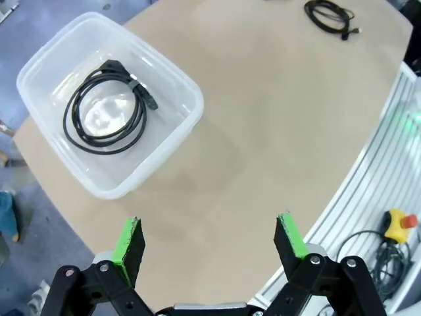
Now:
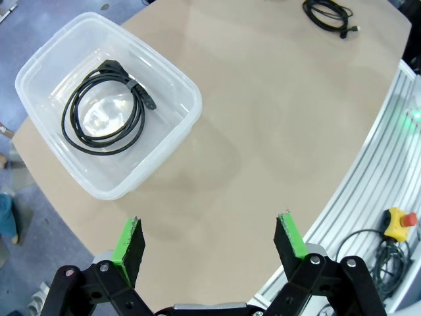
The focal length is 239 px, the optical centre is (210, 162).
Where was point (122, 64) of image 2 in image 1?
[124, 64]
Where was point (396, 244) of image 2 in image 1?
[396, 246]
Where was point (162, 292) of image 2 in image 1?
[162, 292]
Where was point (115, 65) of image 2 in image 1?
[117, 65]
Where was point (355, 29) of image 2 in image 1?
[356, 32]
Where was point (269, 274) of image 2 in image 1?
[270, 274]
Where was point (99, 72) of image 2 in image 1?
[100, 72]
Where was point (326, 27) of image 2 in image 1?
[327, 29]
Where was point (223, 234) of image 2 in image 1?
[224, 234]
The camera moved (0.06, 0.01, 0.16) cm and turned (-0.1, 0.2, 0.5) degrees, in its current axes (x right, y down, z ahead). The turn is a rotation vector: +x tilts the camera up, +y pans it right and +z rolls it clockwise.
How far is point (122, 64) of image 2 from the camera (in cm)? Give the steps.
Same point in image 1: (124, 64)
Lens distortion: too large to triangulate
Depth: about 42.7 cm
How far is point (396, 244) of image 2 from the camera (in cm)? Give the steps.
Same point in image 1: (396, 246)
Lens distortion: too large to triangulate
Depth: about 50.5 cm
